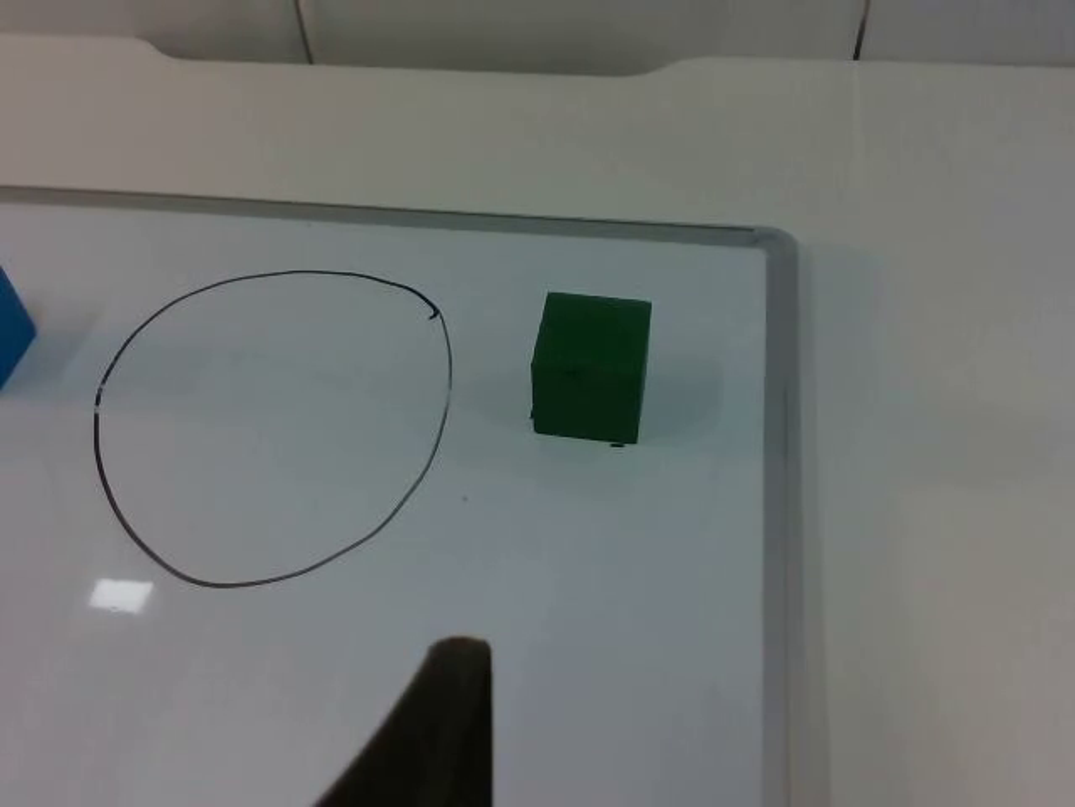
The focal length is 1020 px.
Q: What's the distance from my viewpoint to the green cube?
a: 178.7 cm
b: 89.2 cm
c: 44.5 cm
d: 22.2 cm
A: c
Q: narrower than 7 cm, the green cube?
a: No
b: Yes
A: b
